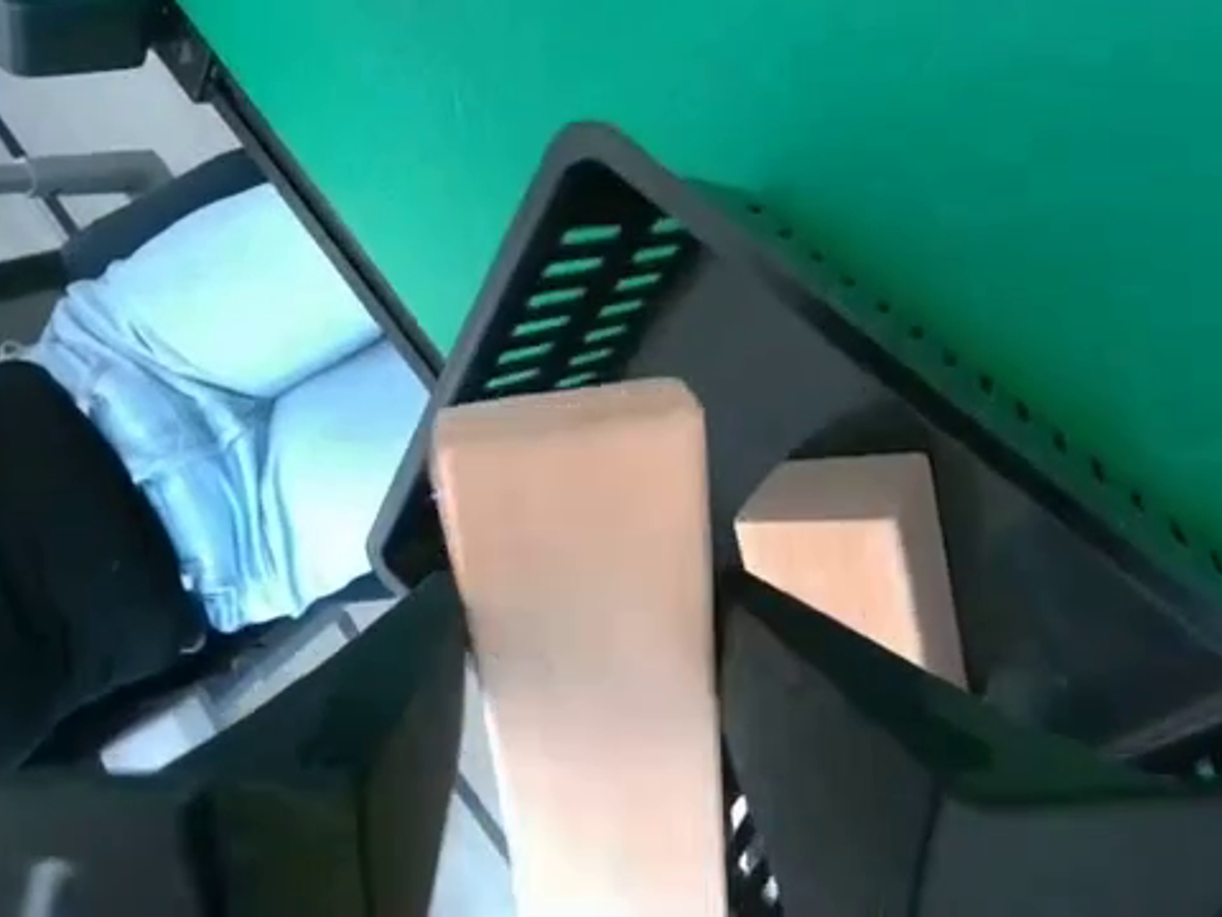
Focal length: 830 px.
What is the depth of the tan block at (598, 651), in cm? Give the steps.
Physical span ≈ 2.7 cm
Edges: (476, 657), (710, 646)
Span in the image = √((710 − 476)² + (657 − 646)²) = 234 px
Distance from the camera = focal length × physical span / span in the image = 830 × 2.7 / 234 = 9.6 cm
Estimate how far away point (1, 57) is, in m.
0.24
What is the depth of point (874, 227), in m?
0.15
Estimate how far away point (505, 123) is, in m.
0.19
